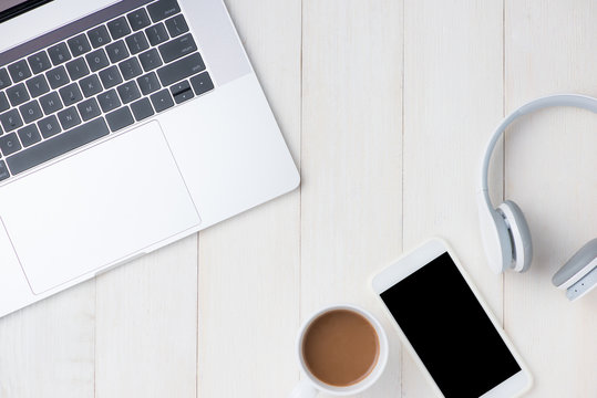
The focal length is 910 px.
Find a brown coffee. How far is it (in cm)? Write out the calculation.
Pixel: (340, 347)
Edges: (311, 373), (370, 323)
Span in the image = √((370 − 311)² + (373 − 323)²) = 77 px
Actual span ≈ 6.6 cm
Depth = focal length × actual span ÷ span in the image = 910 × 6.6 ÷ 77 = 78.0 cm
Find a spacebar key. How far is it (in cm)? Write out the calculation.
Pixel: (58, 146)
Edges: (9, 167), (105, 124)
Span in the image = √((105 − 9)² + (167 − 124)²) = 105 px
Actual span ≈ 9.1 cm
Depth = focal length × actual span ÷ span in the image = 910 × 9.1 ÷ 105 = 78.9 cm
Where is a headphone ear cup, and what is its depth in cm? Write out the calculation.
Pixel: (517, 236)
Edges: (508, 200), (525, 271)
Span in the image = √((525 − 508)² + (271 − 200)²) = 73 px
Actual span ≈ 6.1 cm
Depth = focal length × actual span ÷ span in the image = 910 × 6.1 ÷ 73 = 76.0 cm
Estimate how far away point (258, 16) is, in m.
0.815
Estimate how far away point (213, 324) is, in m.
0.803
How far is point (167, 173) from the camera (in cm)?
78.8
